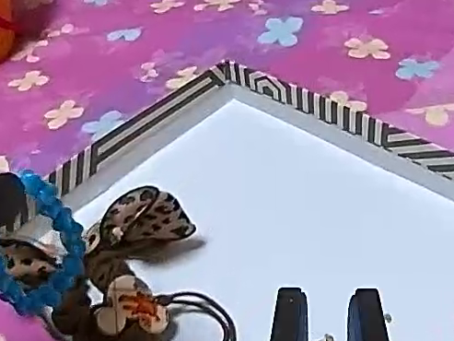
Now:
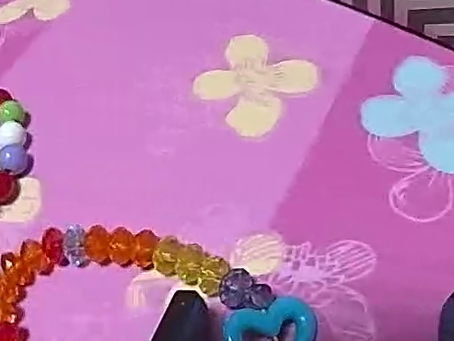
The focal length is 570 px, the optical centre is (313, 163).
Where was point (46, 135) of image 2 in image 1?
out of view
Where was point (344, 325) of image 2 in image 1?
out of view
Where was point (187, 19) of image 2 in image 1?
out of view
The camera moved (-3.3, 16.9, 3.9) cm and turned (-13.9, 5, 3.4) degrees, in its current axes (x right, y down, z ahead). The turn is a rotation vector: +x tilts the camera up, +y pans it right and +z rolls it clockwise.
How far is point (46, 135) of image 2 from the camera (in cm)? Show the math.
Same point in image 1: out of view, so can't triangulate
Depth by eye ≈ 16.5 cm
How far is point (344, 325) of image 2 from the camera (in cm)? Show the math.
Same point in image 1: out of view, so can't triangulate
Depth by eye ≈ 12.8 cm
